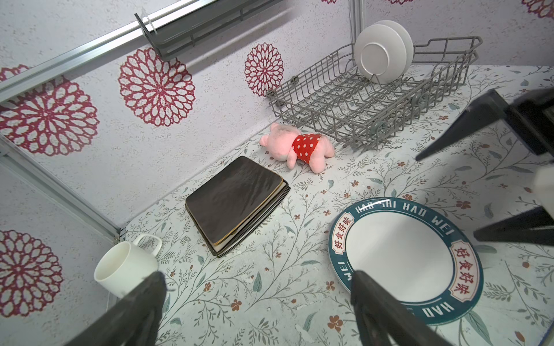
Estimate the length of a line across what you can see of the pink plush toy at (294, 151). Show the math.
Real size ≈ 8.9 cm
Edge pixels: (290, 168), (300, 134)
Apparent size = √((300 − 290)² + (168 − 134)²) = 35 px
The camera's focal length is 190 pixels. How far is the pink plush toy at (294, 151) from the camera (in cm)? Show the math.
Distance from the camera = focal length × real size ÷ apparent size = 190 × 8.9 ÷ 35 = 48.3 cm
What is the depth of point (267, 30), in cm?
68.3
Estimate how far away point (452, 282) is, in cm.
24.5
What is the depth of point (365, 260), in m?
0.30
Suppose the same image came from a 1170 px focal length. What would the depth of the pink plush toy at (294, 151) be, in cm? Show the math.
Distance from the camera = focal length × real size ÷ apparent size = 1170 × 8.9 ÷ 35 = 297.5 cm
